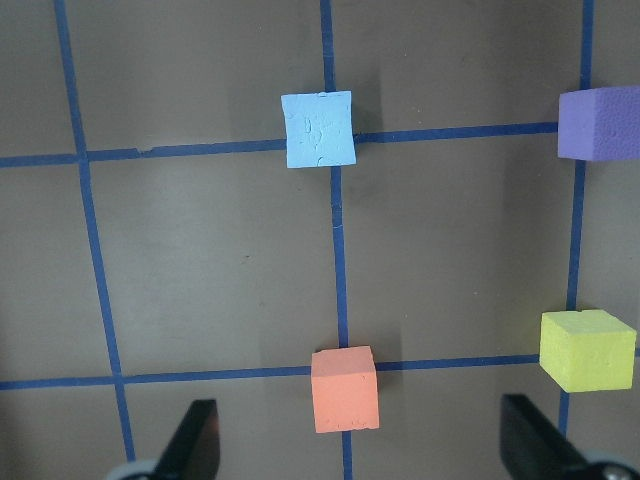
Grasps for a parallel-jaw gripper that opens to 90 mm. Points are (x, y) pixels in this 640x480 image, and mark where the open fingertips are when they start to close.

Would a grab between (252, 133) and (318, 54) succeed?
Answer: No

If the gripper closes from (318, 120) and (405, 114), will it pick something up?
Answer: No

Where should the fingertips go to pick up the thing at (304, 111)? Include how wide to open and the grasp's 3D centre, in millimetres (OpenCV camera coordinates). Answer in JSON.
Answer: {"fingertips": [[276, 135], [362, 126]], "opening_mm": 77, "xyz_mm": [-3, -97, 415]}

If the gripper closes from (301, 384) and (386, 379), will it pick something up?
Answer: Yes

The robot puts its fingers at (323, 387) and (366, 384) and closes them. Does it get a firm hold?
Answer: No

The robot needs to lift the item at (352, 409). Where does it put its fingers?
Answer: [[304, 389], [385, 382]]

